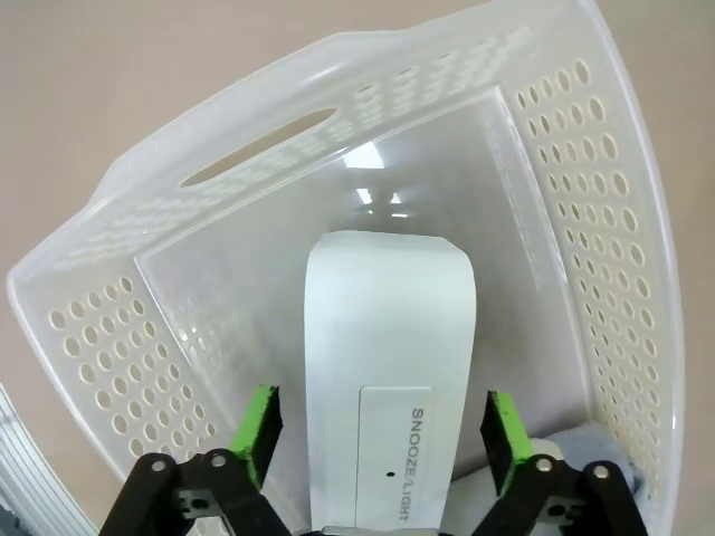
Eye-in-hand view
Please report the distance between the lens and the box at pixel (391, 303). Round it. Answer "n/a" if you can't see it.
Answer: ~0.09 m
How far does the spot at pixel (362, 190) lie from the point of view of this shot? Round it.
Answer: ~0.17 m
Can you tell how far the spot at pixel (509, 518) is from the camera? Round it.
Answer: ~0.07 m
